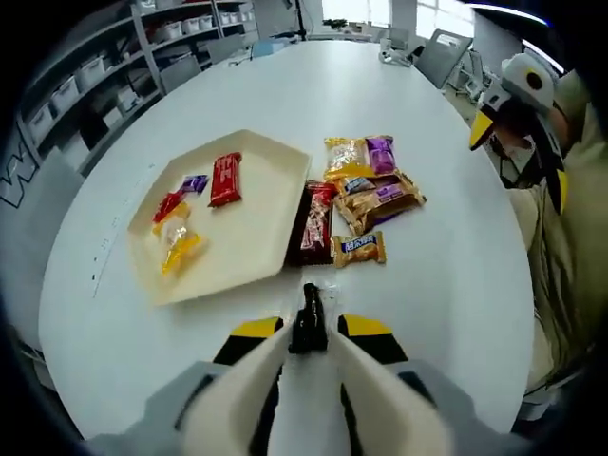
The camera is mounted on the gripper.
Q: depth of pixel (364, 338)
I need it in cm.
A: approx. 7.5 centimeters
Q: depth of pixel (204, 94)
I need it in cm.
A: approx. 46.1 centimeters
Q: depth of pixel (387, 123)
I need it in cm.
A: approx. 26.1 centimeters
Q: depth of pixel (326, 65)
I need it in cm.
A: approx. 48.4 centimeters
